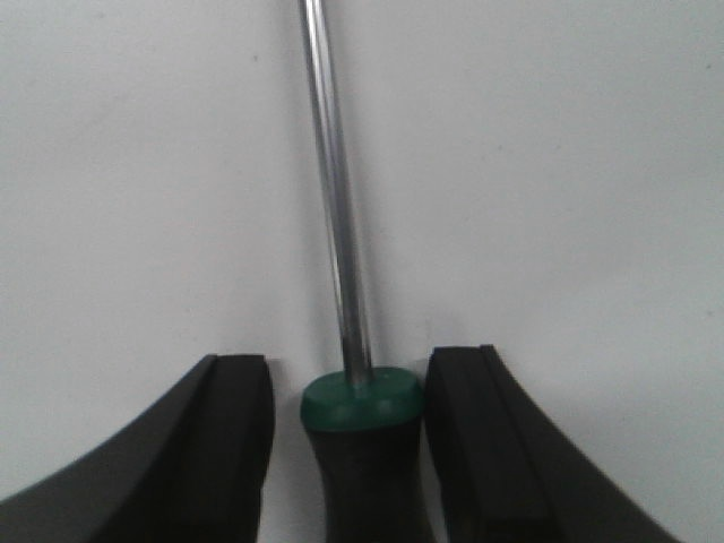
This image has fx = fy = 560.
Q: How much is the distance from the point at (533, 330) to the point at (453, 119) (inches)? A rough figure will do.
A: 2 inches
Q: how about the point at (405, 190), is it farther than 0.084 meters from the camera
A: Yes
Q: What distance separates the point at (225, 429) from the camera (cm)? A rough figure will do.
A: Estimated at 9 centimeters.
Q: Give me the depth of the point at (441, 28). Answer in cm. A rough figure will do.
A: Around 13 centimeters.
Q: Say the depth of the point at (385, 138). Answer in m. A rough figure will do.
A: It's about 0.13 meters away.
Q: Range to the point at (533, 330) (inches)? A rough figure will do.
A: The camera is 5 inches from the point at (533, 330).
